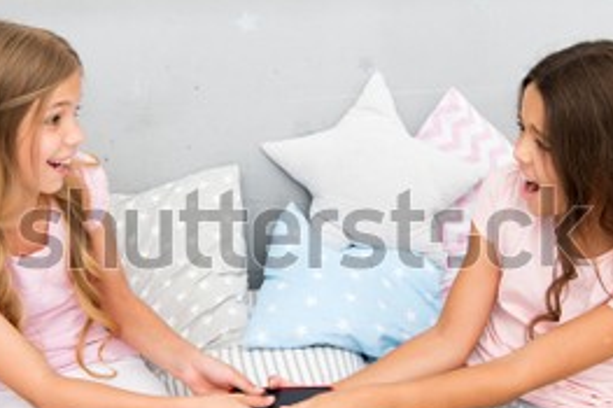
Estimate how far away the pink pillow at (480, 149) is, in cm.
185.6
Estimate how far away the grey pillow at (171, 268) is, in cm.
178.1
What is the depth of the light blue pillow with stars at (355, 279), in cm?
167.9
